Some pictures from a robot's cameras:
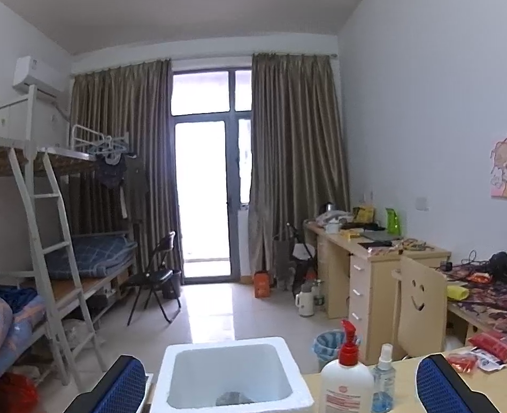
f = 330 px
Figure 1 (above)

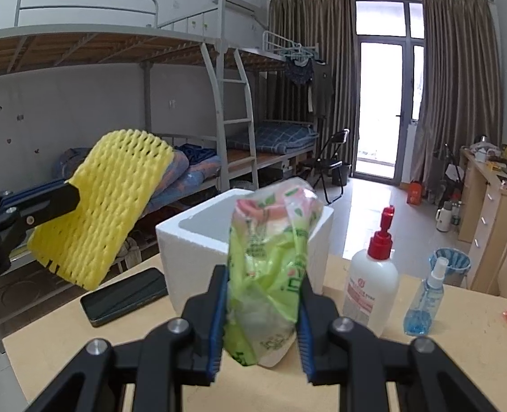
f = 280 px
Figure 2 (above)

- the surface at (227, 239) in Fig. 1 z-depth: 3.90 m
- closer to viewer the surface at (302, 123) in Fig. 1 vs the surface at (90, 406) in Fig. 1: The surface at (90, 406) in Fig. 1
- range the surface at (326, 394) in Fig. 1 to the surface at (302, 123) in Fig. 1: 3.53 m
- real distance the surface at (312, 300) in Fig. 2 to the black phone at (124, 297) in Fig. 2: 0.41 m
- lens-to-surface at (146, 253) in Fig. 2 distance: 1.80 m
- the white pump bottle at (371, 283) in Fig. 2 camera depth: 0.28 m
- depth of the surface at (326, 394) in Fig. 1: 0.39 m
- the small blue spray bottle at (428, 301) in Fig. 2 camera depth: 0.31 m
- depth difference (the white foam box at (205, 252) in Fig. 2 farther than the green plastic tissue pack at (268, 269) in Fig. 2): 0.18 m
